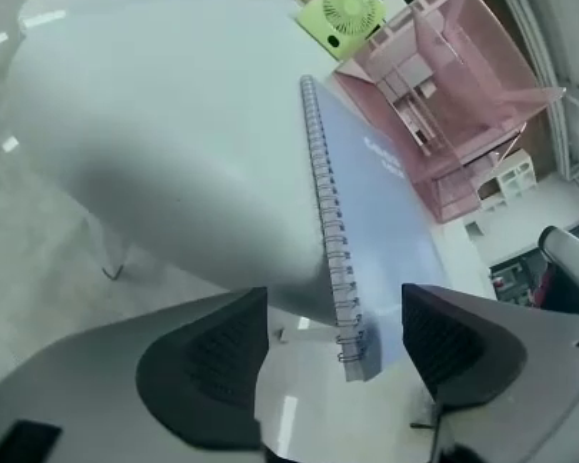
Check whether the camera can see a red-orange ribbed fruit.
no
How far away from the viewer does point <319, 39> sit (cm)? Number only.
29.7
